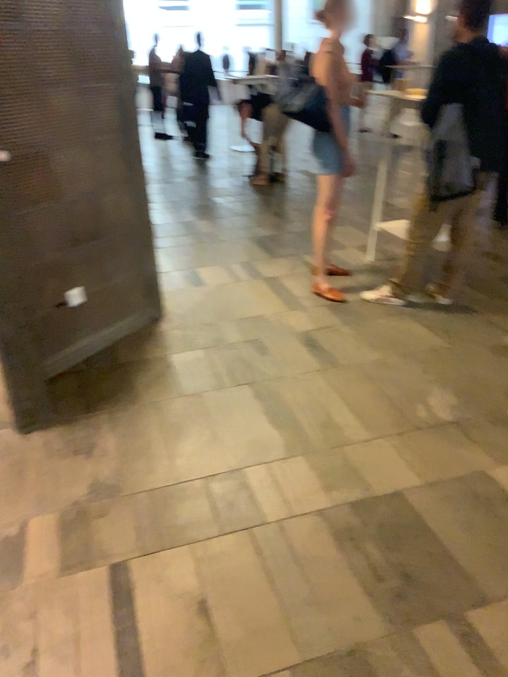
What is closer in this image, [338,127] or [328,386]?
[328,386]

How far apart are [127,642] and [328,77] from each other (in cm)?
306

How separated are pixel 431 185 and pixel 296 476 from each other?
1.84 m

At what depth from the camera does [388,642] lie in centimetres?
152

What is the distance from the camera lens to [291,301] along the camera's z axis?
3699 millimetres

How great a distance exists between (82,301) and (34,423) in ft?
2.44

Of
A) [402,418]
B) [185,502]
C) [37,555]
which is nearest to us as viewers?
[37,555]

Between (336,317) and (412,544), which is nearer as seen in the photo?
(412,544)

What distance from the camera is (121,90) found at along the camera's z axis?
9.48ft

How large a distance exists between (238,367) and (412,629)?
161 cm

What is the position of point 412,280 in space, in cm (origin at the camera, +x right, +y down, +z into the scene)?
(99, -32, 350)

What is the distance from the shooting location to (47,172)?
2.61 m

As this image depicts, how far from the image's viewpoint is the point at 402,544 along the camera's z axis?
5.99ft

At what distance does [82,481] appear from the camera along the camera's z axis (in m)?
2.17

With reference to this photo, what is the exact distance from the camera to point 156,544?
186 cm

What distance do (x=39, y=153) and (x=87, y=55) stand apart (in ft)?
1.80

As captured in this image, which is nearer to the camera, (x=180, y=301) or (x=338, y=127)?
(x=338, y=127)

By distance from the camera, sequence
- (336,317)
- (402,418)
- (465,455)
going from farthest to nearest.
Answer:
(336,317) > (402,418) > (465,455)

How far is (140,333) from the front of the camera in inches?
132

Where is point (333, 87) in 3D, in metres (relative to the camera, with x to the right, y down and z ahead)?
(0.48, -1.45, 3.36)

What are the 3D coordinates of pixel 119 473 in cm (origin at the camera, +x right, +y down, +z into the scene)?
(-52, 56, 220)

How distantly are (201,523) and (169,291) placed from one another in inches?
89.2

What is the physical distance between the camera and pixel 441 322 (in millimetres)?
3336
